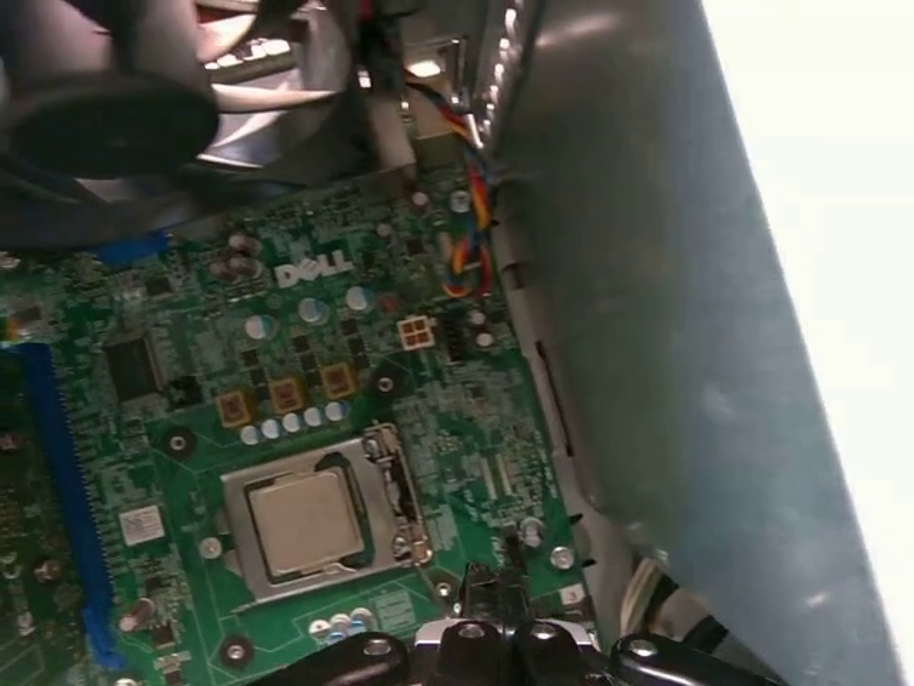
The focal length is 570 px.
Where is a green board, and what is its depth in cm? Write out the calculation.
Position in the image: (153, 339)
Edge pixels: (86, 479), (530, 378)
Apparent span = √((530 - 86)² + (479 - 378)²) = 455 px
True span ≈ 16.0 cm
Distance = focal length × true span / apparent span = 570 × 16.0 / 455 = 20.0 cm
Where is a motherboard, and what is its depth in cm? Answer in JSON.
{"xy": [267, 442], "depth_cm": 19.9}
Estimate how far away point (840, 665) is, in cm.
7.3
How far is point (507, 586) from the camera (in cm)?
14.4
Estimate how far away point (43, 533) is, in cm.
17.4
